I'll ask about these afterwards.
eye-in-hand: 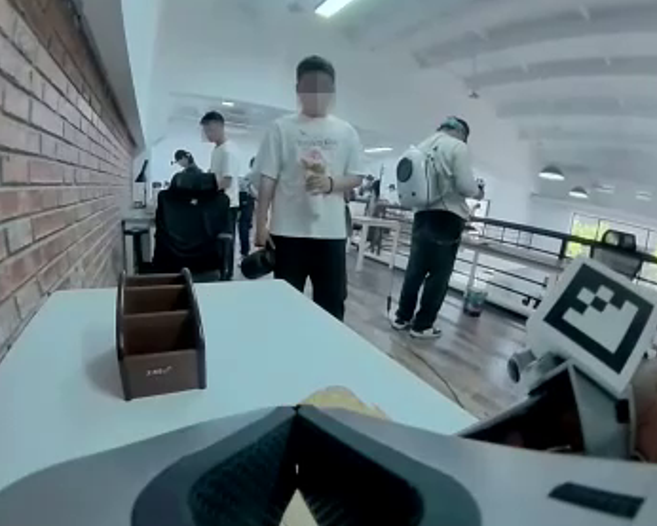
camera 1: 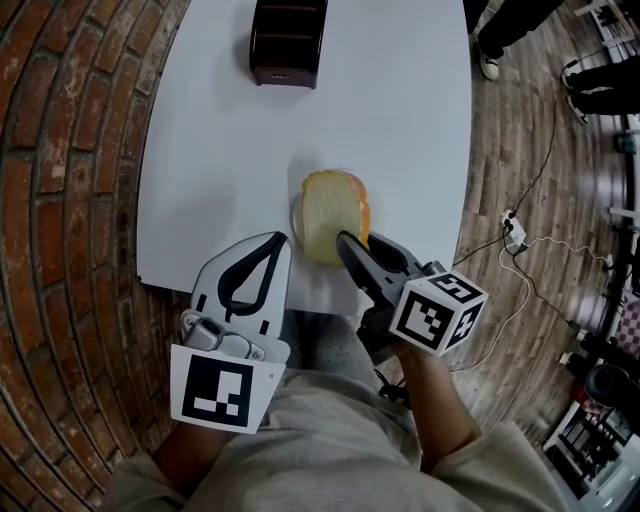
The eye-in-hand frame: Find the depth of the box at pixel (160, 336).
It's 0.31 metres away.
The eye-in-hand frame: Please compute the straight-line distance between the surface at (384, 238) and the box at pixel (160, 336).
Close to 4.29 metres.
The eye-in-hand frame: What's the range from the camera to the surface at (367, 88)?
Looks like 3.70 metres.
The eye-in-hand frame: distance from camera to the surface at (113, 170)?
Approximately 1.30 metres.
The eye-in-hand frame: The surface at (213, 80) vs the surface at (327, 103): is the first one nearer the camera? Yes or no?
No.
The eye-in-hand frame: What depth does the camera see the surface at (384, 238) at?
Estimated at 4.43 metres.
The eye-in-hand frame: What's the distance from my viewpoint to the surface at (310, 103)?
Roughly 1.18 metres from the viewpoint.
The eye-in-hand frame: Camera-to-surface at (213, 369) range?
0.36 metres from the camera.
